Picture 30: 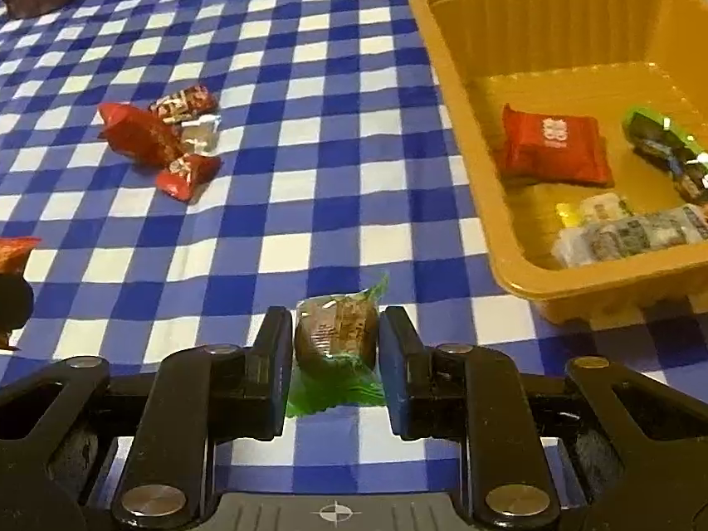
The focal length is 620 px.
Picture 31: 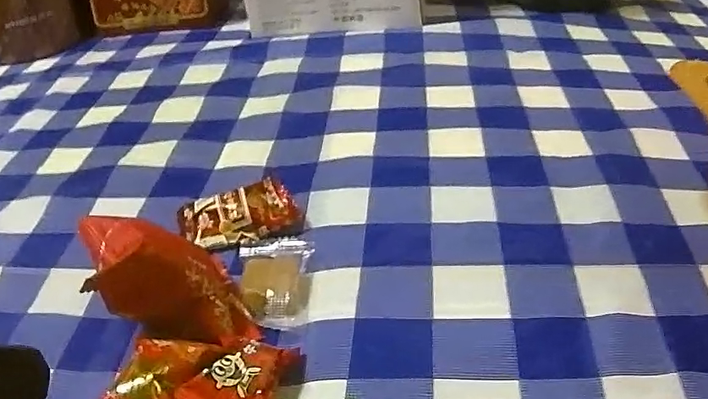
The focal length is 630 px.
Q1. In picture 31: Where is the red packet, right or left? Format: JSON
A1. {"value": "left"}

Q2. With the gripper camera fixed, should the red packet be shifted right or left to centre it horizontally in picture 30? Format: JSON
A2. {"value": "left"}

